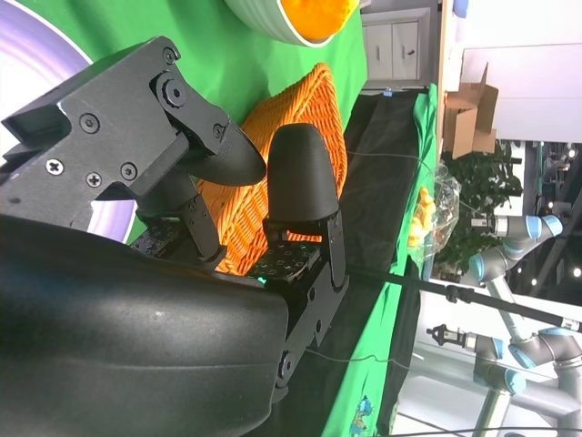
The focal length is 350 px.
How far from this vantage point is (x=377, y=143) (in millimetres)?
1238

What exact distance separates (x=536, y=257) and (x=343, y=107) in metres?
6.133

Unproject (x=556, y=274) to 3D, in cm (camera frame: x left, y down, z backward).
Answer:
(-388.2, 84.8, -521.0)

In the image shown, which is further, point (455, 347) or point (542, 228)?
point (455, 347)

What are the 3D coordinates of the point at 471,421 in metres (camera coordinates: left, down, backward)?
(-0.776, 0.896, -1.540)

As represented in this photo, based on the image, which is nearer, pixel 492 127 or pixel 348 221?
pixel 348 221

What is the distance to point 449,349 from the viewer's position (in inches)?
55.36

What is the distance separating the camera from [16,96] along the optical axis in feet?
0.696

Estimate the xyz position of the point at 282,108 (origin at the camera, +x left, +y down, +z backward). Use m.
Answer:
(0.014, -0.119, -0.388)

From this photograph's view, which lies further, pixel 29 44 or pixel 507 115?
pixel 507 115

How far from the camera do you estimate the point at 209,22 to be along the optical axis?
355 mm

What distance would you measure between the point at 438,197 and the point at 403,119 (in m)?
0.312

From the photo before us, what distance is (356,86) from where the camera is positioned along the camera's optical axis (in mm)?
788

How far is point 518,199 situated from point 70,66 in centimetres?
509.6

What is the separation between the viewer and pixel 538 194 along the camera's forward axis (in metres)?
4.826

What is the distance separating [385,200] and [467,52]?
1.778 m

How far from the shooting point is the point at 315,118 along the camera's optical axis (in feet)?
1.599

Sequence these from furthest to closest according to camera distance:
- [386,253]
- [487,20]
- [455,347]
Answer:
[487,20], [455,347], [386,253]

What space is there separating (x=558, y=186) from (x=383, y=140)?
4.725 m

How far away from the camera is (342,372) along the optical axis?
822 millimetres

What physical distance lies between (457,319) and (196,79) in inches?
58.01

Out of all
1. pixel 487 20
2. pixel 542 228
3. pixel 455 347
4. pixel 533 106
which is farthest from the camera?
pixel 533 106

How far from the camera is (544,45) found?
211.6 cm
